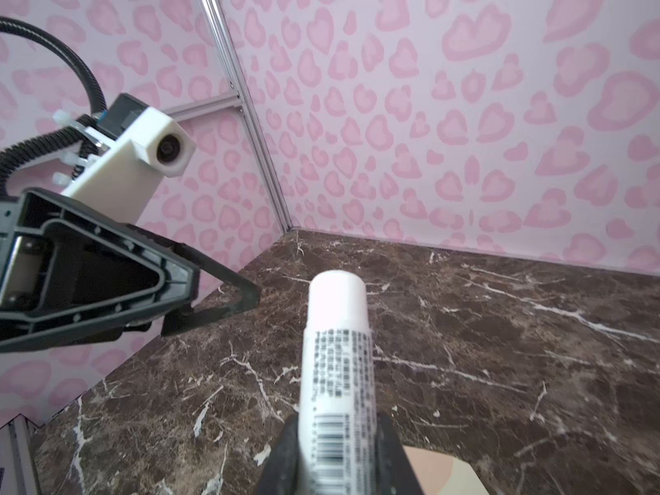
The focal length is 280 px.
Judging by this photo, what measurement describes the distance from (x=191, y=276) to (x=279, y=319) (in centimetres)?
46.9

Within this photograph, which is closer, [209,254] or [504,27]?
[504,27]

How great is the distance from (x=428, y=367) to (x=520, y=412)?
0.114 m

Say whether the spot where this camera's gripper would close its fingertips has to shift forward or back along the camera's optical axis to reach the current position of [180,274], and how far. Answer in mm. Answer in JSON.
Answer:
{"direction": "forward", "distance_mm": 32}

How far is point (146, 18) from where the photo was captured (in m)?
0.626

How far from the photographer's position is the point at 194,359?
0.542m

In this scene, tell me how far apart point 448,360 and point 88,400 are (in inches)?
25.56

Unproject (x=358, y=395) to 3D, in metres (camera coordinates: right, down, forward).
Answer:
(0.009, 0.042, 0.084)

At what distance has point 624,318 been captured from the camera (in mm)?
384

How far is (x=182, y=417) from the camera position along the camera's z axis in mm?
443

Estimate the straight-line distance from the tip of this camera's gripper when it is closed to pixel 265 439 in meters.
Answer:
0.355

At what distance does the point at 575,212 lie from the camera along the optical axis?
18.88 inches

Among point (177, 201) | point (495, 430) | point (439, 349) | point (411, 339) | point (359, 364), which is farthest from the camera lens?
point (177, 201)

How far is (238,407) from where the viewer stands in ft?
1.415

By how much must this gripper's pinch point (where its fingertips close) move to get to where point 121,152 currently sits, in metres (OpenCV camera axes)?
(-0.126, -0.105, 0.076)

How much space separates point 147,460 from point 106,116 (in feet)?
1.449

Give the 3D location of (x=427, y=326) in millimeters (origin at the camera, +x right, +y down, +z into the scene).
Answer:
(164, 124, 462)

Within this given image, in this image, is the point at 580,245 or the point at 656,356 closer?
the point at 656,356

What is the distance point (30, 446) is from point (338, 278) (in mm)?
696

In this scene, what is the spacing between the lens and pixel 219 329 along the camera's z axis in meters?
0.595

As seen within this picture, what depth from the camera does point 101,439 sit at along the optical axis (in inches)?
17.64

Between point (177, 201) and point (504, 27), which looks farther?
point (177, 201)

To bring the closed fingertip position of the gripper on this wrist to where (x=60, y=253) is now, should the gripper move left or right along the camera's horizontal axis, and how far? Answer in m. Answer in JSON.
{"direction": "left", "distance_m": 0.121}

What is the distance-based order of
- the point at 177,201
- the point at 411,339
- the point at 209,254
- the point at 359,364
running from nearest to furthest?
the point at 359,364 < the point at 411,339 < the point at 177,201 < the point at 209,254

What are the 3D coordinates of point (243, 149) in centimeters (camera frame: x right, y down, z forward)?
(-25.9, -27.7, 84.3)

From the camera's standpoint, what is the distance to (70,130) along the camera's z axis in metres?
0.175

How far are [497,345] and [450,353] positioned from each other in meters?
0.068
